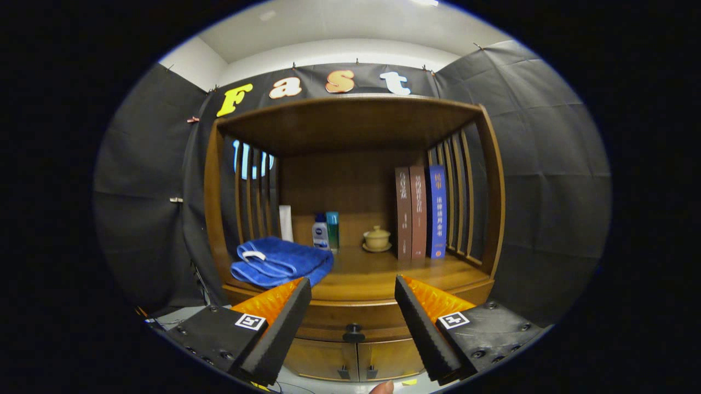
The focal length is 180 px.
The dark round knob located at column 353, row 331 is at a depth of 236 millimeters.
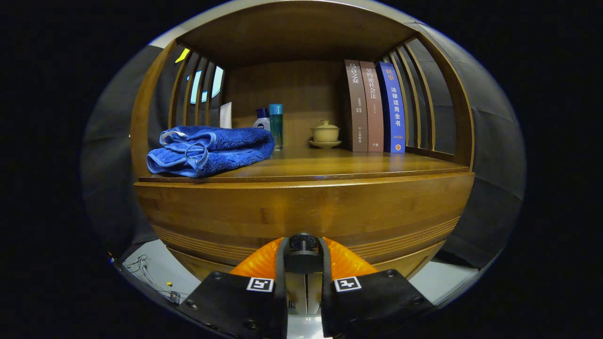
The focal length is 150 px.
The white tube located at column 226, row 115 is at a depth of 371 millimeters.
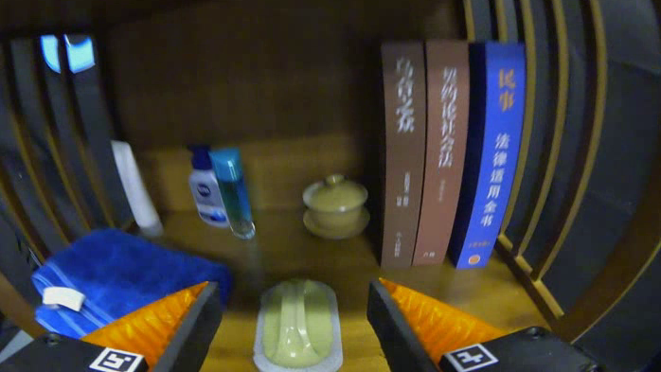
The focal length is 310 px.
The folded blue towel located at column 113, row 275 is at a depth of 240 millimeters.
